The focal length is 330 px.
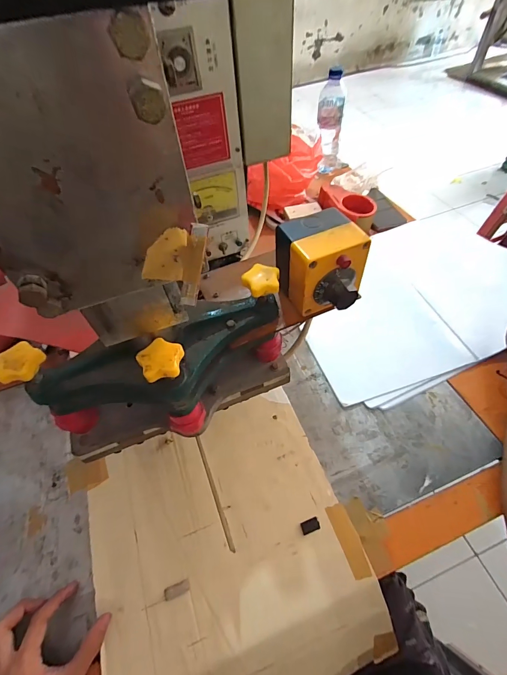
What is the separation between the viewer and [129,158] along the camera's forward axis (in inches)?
6.63

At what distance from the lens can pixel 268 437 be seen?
480 millimetres

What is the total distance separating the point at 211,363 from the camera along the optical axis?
0.333 metres

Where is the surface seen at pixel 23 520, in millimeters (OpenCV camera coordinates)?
(-302, 241, 436)

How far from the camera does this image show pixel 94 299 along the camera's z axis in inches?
8.90

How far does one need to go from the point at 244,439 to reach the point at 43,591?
0.293 metres

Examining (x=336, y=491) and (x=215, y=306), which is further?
(x=336, y=491)

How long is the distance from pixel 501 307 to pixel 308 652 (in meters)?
0.556

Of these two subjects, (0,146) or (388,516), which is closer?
(0,146)

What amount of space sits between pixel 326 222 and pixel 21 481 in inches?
20.68

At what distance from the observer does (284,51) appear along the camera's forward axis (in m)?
0.398

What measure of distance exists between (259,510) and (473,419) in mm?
327

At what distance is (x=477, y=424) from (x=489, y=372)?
87 millimetres

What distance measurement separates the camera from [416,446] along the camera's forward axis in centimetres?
45.6

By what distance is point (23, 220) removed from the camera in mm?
172

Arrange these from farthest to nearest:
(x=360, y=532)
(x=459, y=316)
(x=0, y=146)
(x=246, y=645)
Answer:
(x=459, y=316) > (x=360, y=532) > (x=246, y=645) > (x=0, y=146)

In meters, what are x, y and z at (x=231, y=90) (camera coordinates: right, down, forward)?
(-0.028, -0.305, 0.409)

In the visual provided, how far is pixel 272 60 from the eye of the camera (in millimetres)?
400

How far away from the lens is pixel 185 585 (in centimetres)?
38.3

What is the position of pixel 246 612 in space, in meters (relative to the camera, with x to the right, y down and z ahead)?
(-0.007, 0.303, 0.365)

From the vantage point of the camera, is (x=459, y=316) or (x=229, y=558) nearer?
(x=229, y=558)

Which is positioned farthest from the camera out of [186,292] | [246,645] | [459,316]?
[459,316]

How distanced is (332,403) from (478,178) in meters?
2.365
